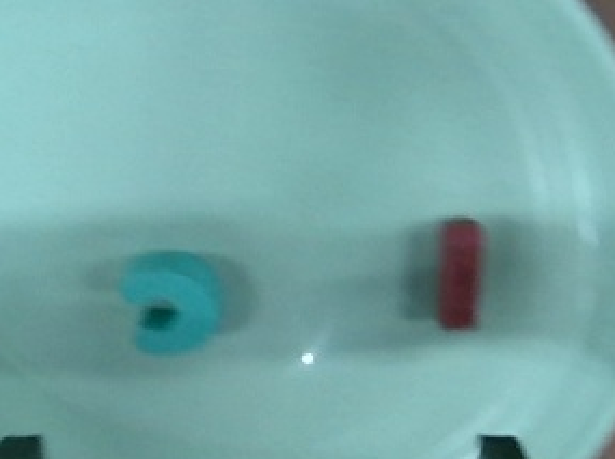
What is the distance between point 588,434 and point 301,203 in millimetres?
85

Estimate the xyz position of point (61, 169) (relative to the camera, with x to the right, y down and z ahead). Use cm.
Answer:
(-5.2, -1.3, 17.6)

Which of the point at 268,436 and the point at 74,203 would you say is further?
the point at 268,436

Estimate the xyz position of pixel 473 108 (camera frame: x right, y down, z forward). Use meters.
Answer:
(0.034, -0.025, 0.169)

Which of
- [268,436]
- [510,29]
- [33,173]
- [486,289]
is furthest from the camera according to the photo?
[268,436]

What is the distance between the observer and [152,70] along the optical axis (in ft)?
0.542

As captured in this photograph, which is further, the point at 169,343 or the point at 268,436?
the point at 268,436

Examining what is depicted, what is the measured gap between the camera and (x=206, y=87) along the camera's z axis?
0.550 ft

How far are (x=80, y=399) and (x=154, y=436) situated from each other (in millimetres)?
21

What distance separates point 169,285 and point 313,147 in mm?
45

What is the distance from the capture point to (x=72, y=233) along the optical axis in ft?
0.605

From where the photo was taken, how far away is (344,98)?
0.170 metres

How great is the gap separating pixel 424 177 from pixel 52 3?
84 millimetres

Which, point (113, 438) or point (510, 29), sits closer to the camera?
point (510, 29)

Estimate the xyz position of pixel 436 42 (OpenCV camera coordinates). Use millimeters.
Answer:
(25, -37, 160)

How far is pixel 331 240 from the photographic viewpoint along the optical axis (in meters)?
0.188

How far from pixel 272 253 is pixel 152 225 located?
28mm

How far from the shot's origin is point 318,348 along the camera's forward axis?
204 millimetres

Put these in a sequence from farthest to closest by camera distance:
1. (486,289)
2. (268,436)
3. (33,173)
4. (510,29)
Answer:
(268,436) > (486,289) > (33,173) > (510,29)

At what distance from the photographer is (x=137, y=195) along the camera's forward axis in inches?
7.10

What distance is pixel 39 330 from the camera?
19.8 centimetres

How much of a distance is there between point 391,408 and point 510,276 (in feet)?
0.153

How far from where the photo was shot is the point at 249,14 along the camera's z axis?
0.159 meters
